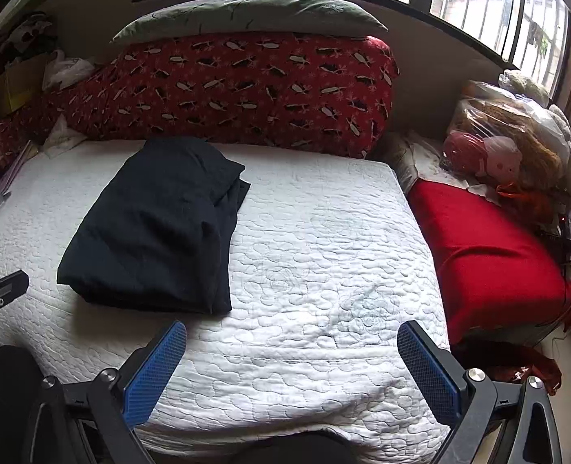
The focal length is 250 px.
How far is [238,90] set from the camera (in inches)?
18.96

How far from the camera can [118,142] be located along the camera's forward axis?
0.49 m

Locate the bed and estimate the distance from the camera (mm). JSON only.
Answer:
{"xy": [327, 275], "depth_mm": 281}

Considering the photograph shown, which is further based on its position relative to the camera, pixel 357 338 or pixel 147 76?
pixel 147 76

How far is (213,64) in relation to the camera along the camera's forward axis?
1.438 feet

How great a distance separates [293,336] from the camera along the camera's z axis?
222 millimetres

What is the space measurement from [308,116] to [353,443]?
573 mm

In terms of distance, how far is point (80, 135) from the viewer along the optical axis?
0.50 metres

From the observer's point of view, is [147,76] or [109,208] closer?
[109,208]

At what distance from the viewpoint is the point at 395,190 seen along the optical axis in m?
0.46

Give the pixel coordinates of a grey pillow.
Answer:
[245,14]

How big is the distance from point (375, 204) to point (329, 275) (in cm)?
18.5

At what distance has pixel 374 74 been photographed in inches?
17.87

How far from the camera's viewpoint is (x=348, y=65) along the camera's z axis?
1.453 ft

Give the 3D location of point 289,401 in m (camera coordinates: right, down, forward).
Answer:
(0.003, 0.144, 0.181)

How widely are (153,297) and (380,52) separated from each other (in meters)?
0.60

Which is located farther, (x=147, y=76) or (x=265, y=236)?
(x=147, y=76)

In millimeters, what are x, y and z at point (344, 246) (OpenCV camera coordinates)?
(76, 18, 320)

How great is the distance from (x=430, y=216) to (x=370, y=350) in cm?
37.8

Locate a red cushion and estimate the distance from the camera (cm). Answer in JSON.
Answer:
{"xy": [486, 255], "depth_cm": 39.0}
